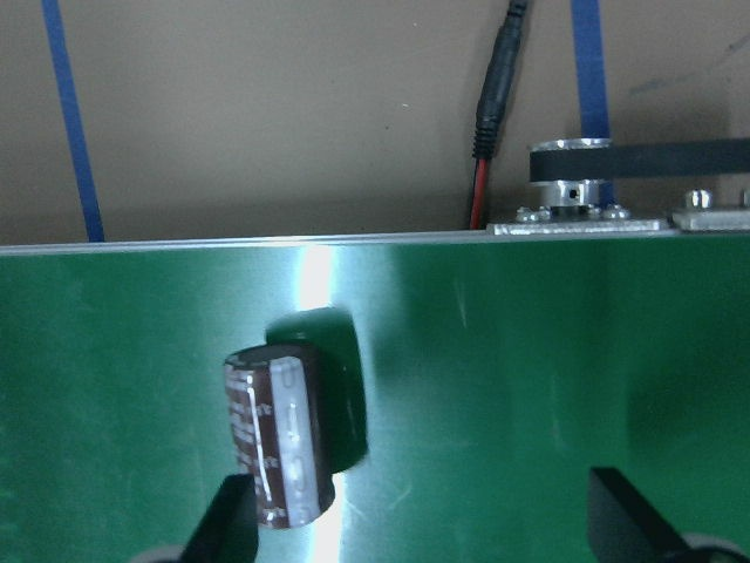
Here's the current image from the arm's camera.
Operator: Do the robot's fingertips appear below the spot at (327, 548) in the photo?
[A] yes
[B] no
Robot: B
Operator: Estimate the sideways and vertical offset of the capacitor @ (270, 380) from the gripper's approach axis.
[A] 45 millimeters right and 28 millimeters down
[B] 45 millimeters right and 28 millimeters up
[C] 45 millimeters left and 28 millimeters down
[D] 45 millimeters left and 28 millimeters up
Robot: D
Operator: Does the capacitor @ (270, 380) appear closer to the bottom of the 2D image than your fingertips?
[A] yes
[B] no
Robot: B
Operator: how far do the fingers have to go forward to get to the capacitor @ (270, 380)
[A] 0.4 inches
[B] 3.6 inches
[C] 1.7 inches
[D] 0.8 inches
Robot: A
